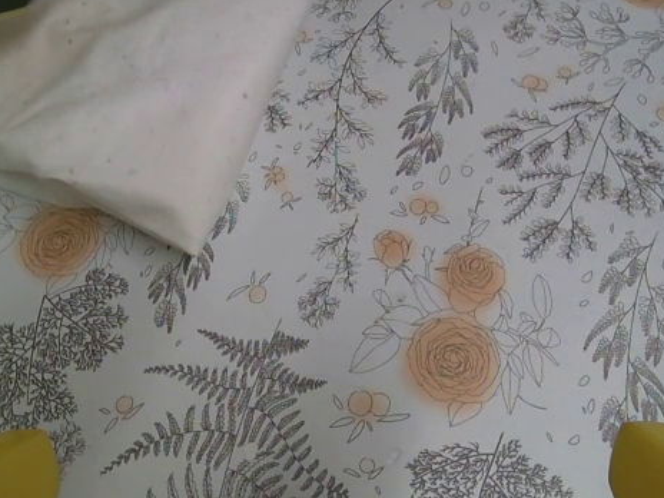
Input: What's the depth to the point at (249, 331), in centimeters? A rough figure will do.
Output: 25 cm.
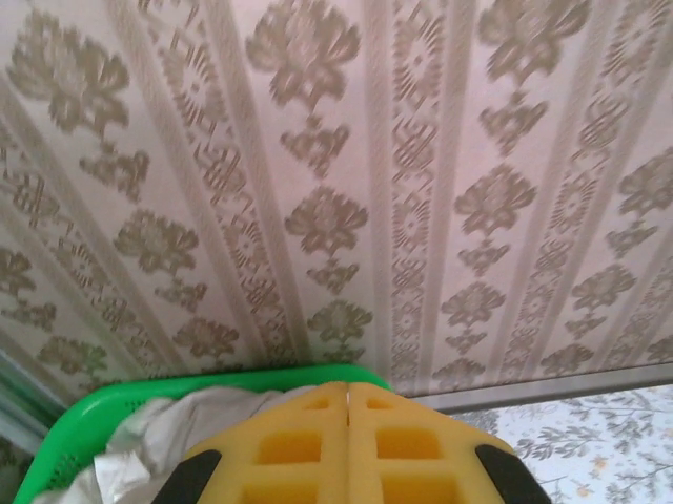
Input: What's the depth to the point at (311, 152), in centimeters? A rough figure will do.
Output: 29 cm.
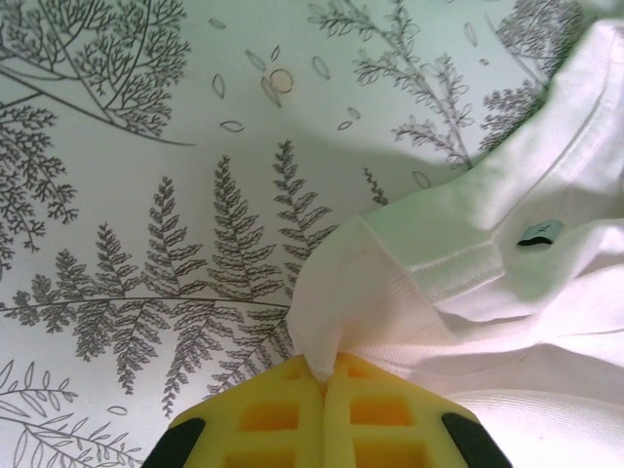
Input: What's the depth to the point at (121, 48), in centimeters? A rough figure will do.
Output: 10 cm.
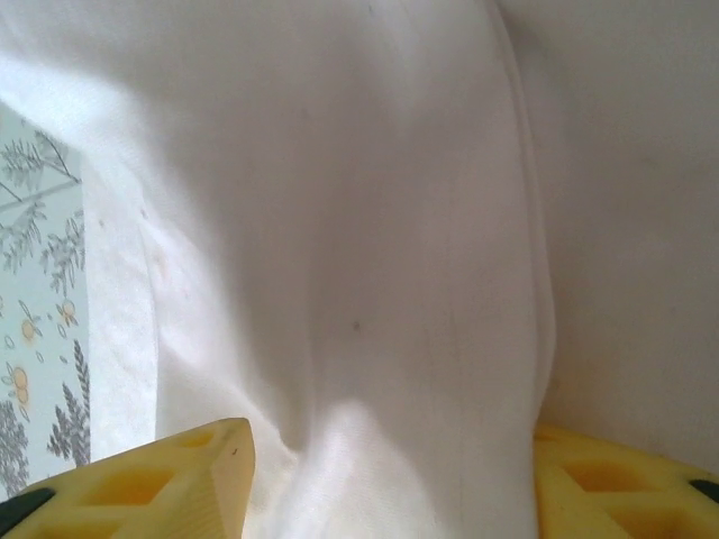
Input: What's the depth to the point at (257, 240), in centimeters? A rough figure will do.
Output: 13 cm.
